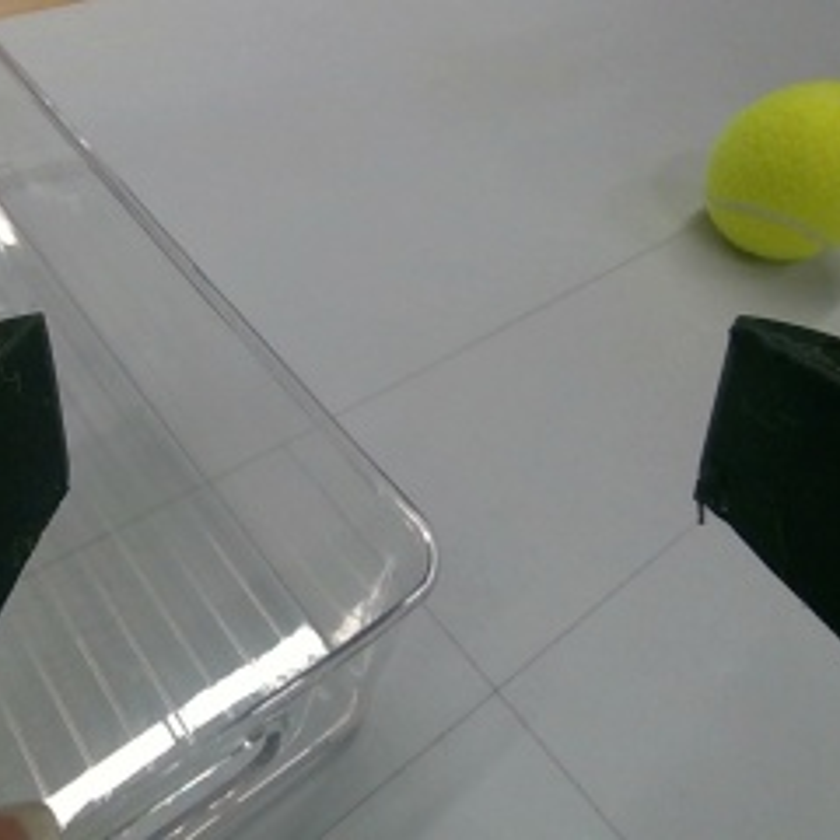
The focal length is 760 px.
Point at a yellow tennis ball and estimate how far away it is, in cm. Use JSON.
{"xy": [806, 169], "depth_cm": 27.2}
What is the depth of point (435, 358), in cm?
25.6
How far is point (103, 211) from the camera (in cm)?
19.8
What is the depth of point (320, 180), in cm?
31.5
